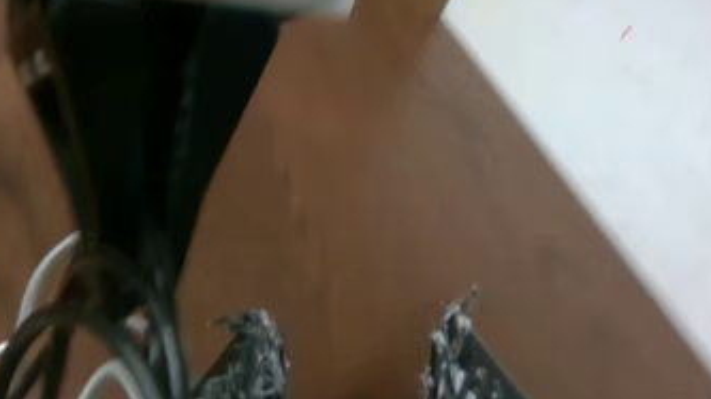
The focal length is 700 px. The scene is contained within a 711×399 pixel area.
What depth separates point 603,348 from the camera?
0.569 m

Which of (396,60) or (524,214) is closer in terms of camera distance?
(524,214)

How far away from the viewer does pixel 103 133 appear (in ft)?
0.488

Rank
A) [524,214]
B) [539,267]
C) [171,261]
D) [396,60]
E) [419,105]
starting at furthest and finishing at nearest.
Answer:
[396,60] > [419,105] > [524,214] > [539,267] > [171,261]

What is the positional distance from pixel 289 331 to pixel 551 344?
216mm

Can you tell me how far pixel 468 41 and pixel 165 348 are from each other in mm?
893

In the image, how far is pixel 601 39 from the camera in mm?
759

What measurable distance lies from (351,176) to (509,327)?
18.7 cm

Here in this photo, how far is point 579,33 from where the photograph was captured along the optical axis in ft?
2.585

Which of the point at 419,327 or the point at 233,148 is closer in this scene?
the point at 419,327

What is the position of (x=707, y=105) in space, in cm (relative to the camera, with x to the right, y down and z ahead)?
(32.2, -8.6, 63.2)

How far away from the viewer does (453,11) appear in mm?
1029

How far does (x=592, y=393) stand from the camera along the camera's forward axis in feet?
1.718

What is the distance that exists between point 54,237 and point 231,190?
0.143 meters

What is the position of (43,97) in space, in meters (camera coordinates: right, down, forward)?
(-0.078, -0.026, 0.170)

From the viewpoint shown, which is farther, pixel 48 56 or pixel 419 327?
pixel 419 327

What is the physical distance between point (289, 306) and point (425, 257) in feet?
0.471

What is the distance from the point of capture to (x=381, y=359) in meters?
0.470

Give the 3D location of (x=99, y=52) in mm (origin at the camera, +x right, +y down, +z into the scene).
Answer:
(-54, -31, 142)

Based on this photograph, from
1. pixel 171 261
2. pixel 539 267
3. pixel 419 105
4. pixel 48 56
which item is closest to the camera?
pixel 48 56

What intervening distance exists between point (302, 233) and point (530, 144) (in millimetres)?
384

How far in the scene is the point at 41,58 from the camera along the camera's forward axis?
0.153 meters

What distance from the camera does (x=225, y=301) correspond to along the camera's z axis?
45.5 centimetres
